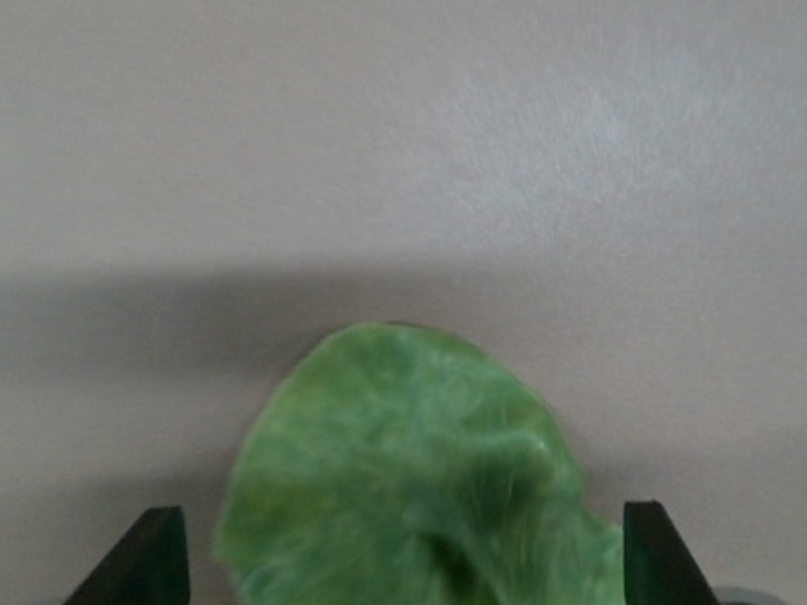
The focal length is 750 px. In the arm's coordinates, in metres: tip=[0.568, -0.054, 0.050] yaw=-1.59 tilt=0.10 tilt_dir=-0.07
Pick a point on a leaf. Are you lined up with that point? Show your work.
Leaf: pixel (423, 548)
Where the gripper would land: (415, 453)
Error right in the image: about 0.002 m
Error up in the image: about -0.029 m
Image right, in the arm's axes = (cos(yaw), sin(yaw)) = (cos(-1.59), sin(-1.59)) = (-0.019, -1.000)
Image up, in the arm's axes = (-sin(yaw), cos(yaw)) = (1.000, -0.019)
Move = error right * image right + error up * image up = 0.002 * (-0.019, -1.000) + (-0.029) * (1.000, -0.019) = (-0.029, -0.001) m
Goal = tip + move = (0.568, -0.054) + (-0.029, -0.001) = (0.539, -0.055) m
Length of the move = sqrt((-0.029)^2 + (-0.001)^2) = 0.029 m
Lined up (within 0.02 m)? 0.029 >= 0.02, so no
